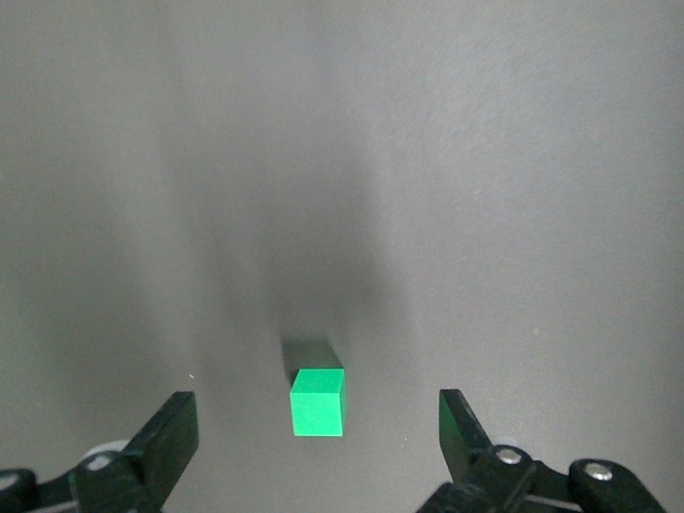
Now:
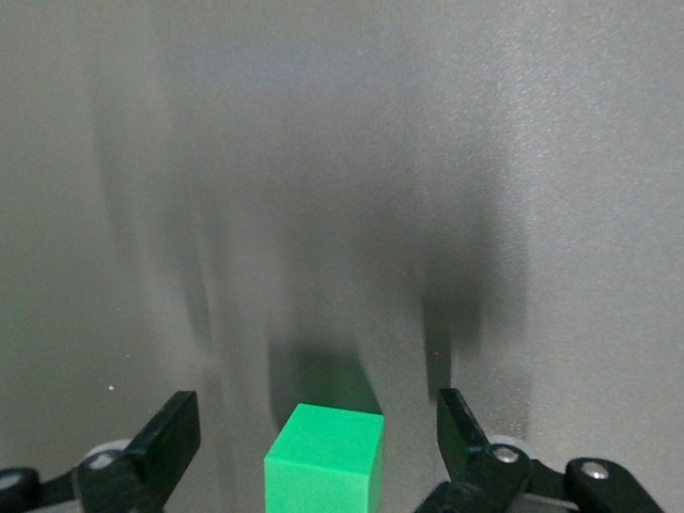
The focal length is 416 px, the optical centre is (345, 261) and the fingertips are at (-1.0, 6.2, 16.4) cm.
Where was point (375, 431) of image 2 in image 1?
[341, 377]
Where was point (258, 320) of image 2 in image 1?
[268, 315]
